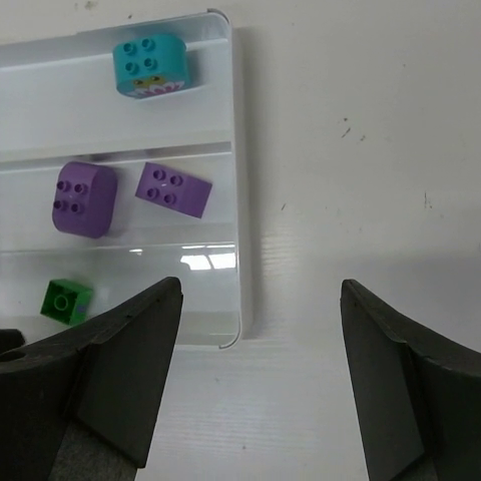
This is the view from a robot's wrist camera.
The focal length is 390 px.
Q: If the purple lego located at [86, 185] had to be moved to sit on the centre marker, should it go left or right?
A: right
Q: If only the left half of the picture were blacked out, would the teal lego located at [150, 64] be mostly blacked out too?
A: yes
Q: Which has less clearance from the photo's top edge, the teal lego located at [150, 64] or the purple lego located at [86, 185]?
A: the teal lego
